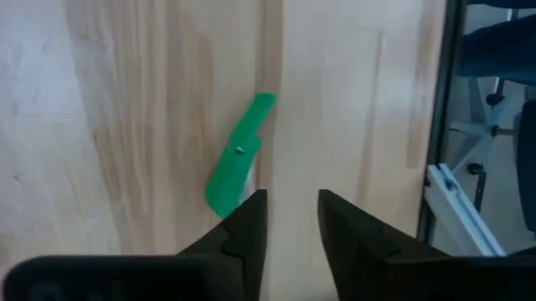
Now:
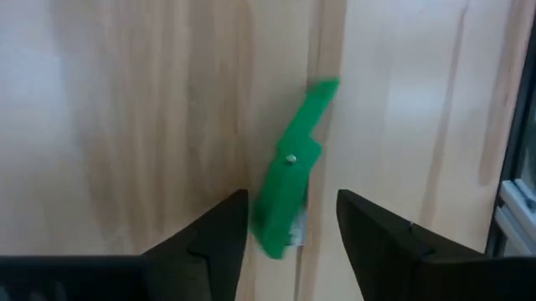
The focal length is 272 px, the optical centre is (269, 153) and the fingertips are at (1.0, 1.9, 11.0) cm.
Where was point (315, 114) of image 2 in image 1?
[258, 118]
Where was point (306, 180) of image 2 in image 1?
[250, 165]
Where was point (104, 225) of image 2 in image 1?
[111, 198]
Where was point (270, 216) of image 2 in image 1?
[222, 190]
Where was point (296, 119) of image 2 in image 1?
[243, 121]
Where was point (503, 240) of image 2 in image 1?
[431, 214]
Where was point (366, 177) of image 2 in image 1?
[307, 163]
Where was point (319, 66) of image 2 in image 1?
[263, 83]
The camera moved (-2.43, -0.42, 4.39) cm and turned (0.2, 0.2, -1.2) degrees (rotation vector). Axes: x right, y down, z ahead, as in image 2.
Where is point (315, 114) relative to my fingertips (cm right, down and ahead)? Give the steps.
Same point in image 1: (258, 118)
Lens distortion: small
Without the rotation = (258, 118) rotated by (-0.2, -0.2, 1.2) degrees = (258, 119)
Parallax in x = 258 − 315 = -57 px
Pixels from centre = 258 − 269 = -11 px
Depth = (focal length × move right − pixels from centre × move ahead) ÷ parallax = (272 × (-2.43) − (-11) × 4.39) ÷ (-57) = (-660.96 − (-48.29)) ÷ (-57) = -612.67 ÷ (-57) = 10.7 cm
Right of the camera = (x − centre x) × depth ÷ focal length = (315 − 269) × 10.7 ÷ 272 = 1.8 cm
Down from the camera = (y − centre y) × depth ÷ focal length = (114 − 153) × 10.7 ÷ 272 = -1.5 cm
From the fingertips = (right, down, depth) − fingertips = (1.8, -1.5, 10.7) − (1.0, 1.9, 11.0) = (0.8, -3.4, -0.3) cm
Would the fingertips close on that exact spot? no
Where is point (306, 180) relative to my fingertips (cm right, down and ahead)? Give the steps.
Same point in image 1: (250, 165)
Lens distortion: small
Without the rotation = (250, 165) rotated by (-0.2, -0.2, 1.2) degrees = (249, 166)
Parallax in x = 249 − 306 = -57 px
Pixels from centre = 249 − 269 = -20 px
Depth = (focal length × move right − pixels from centre × move ahead) ÷ parallax = (272 × (-2.43) − (-20) × 4.39) ÷ (-57) = (-660.96 − (-87.8)) ÷ (-57) = -573.16 ÷ (-57) = 10.1 cm
Right of the camera = (x − centre x) × depth ÷ focal length = (306 − 269) × 10.1 ÷ 272 = 1.4 cm
Down from the camera = (y − centre y) × depth ÷ focal length = (180 − 153) × 10.1 ÷ 272 = 1.0 cm
From the fingertips = (right, down, depth) − fingertips = (1.4, 1.0, 10.1) − (1.0, 1.9, 11.0) = (0.4, -0.9, -0.9) cm
Would the fingertips close on that exact spot? maybe
